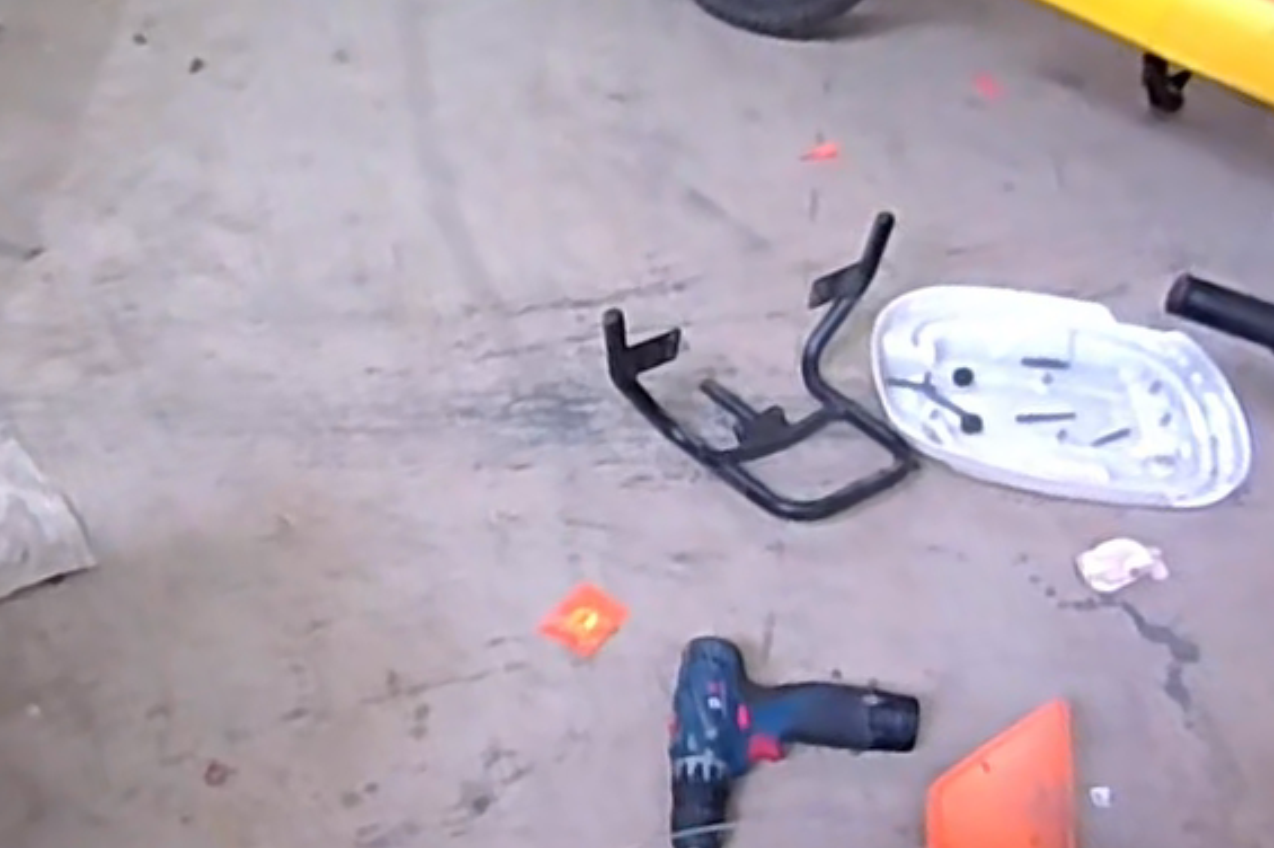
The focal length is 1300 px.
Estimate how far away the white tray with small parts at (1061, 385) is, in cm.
128.8
